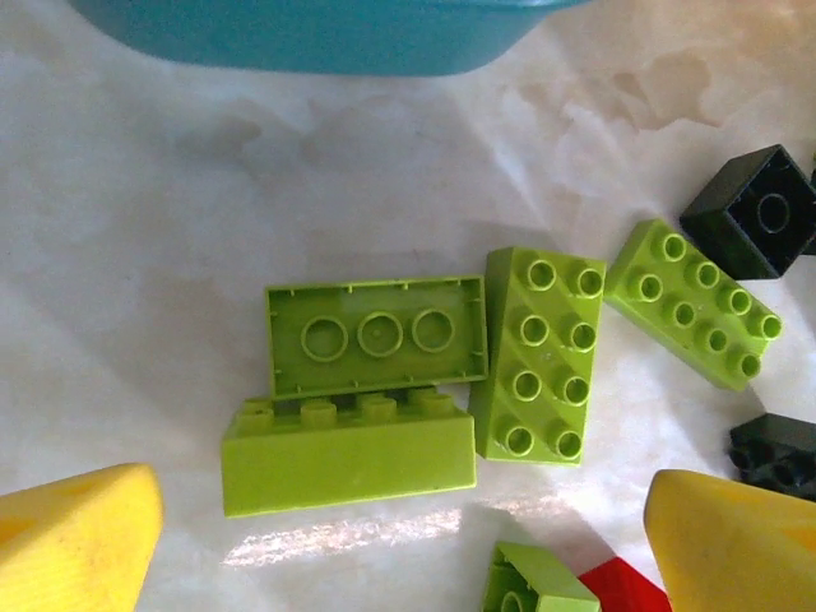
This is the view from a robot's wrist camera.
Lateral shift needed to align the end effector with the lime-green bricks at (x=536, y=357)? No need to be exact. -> right: 4 centimeters
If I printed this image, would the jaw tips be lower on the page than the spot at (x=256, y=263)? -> yes
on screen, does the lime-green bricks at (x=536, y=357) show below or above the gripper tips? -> above
